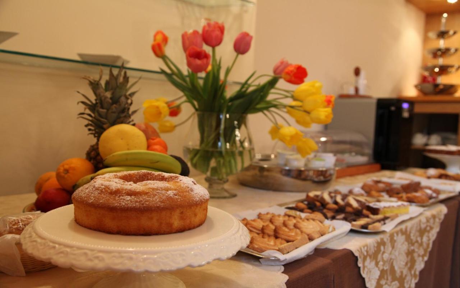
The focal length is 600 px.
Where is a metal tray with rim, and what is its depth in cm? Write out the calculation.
Pixel: (284, 176)
Opposite edges: (237, 174), (333, 180)
Size in the image = √((333 − 237)² + (180 − 174)²) = 96 px
True size ≈ 29.5 cm
Depth = focal length × true size / size in the image = 600 × 29.5 / 96 = 184.4 cm
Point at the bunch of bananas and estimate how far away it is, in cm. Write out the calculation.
Pixel: (138, 164)
Opposite edges: (78, 180), (183, 160)
Size in the image = √((183 − 78)² + (180 − 160)²) = 107 px
True size ≈ 24.2 cm
Depth = focal length × true size / size in the image = 600 × 24.2 / 107 = 135.7 cm
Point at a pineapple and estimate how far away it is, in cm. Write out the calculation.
Pixel: (106, 108)
Opposite edges: (90, 161), (122, 64)
Size in the image = √((122 − 90)² + (161 − 64)²) = 102 px
True size ≈ 25.9 cm
Depth = focal length × true size / size in the image = 600 × 25.9 / 102 = 152.4 cm
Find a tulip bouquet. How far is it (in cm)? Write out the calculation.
Pixel: (236, 100)
Opposite edges: (162, 73), (327, 123)
Size in the image = √((327 − 162)² + (123 − 73)²) = 172 px
True size ≈ 47.1 cm
Depth = focal length × true size / size in the image = 600 × 47.1 / 172 = 164.3 cm
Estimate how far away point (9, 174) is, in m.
1.60
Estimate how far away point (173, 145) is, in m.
1.99
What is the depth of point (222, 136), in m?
1.62
